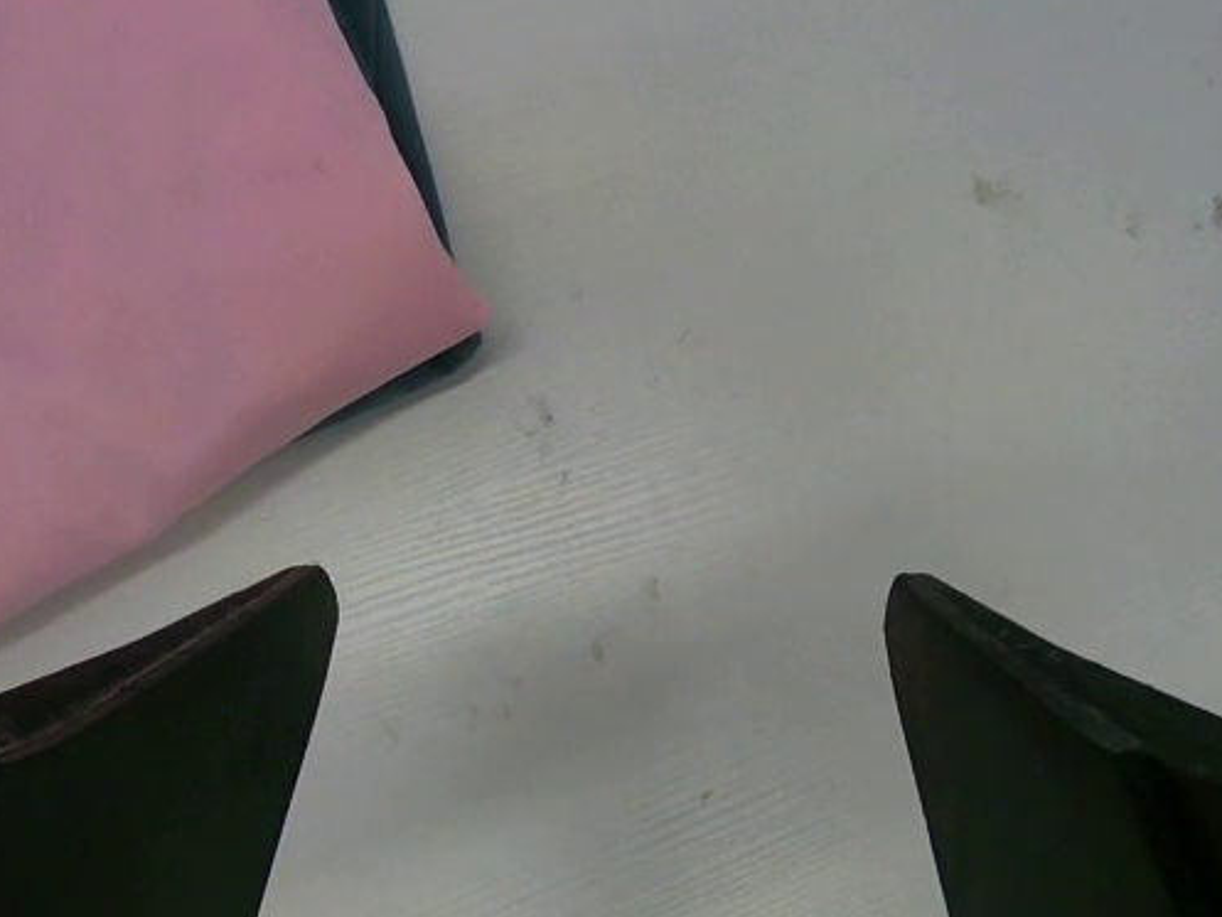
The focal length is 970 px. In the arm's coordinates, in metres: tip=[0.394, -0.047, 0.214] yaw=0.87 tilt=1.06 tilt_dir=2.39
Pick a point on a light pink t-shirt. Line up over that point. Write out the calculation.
Light pink t-shirt: pixel (153, 249)
Where the gripper would land: (575, 624)
Offset right in the image ≈ -0.131 m
Offset up in the image ≈ 0.108 m
Image right, in the arm's axes = (cos(yaw), sin(yaw)) = (cos(0.87), sin(0.87)) = (0.645, 0.764)
Image up, in the arm's axes = (-sin(yaw), cos(yaw)) = (-0.764, 0.645)
Move = offset right * image right + offset up * image up = -0.131 * (0.645, 0.764) + 0.108 * (-0.764, 0.645) = (-0.167, -0.030) m
Goal = tip + move = (0.394, -0.047) + (-0.167, -0.030) = (0.227, -0.077) m
Length of the move = sqrt((-0.167)^2 + (-0.030)^2) = 0.170 m
Lined up before the move (within 0.02 m)? 0.170 >= 0.02, so no
